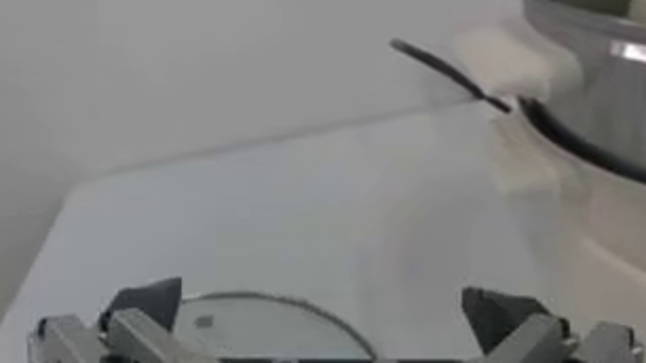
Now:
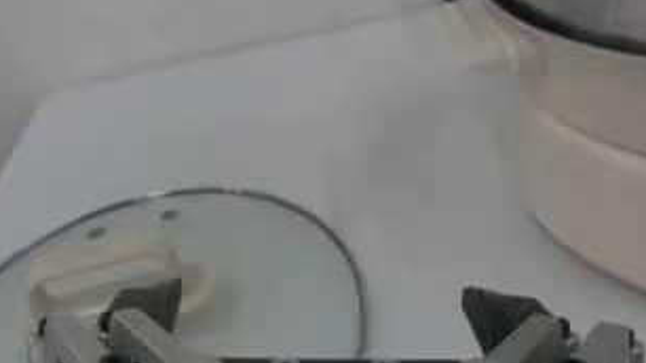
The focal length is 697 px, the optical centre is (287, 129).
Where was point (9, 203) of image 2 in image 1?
[44, 301]
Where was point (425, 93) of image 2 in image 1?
[459, 195]
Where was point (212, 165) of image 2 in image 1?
[246, 267]
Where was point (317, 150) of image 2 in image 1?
[352, 254]
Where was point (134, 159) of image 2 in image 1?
[168, 257]
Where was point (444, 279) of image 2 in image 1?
out of view
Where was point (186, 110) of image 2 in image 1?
[220, 206]
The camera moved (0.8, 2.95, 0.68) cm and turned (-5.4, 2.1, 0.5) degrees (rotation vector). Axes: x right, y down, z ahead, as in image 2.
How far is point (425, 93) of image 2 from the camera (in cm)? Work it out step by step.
Same point in image 1: (459, 195)
Lens distortion: small
Corrected for the turn = (459, 195) rotated by (5.4, -2.1, -0.5) degrees = (432, 127)
Disparity in y = 127 − 93 = 34 px
Pixels from centre = 127 − 129 = -2 px
Depth = (focal length × move down − pixels from centre × move ahead) / disparity = (697 × 2.95 − (-2) × 0.68) / 34 = (2056.15 − (-1.36)) / 34 = 2057.51 / 34 = 60.5 cm
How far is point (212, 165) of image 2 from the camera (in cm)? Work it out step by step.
Same point in image 1: (246, 267)
Lens distortion: small
Corrected for the turn = (246, 267) rotated by (5.4, -2.1, -0.5) degrees = (222, 201)
Disparity in y = 201 − 165 = 36 px
Pixels from centre = 201 − 129 = 72 px
Depth = (focal length × move down − pixels from centre × move ahead) / disparity = (697 × 2.95 − 72 × 0.68) / 36 = (2056.15 − 48.96) / 36 = 2007.19 / 36 = 55.8 cm
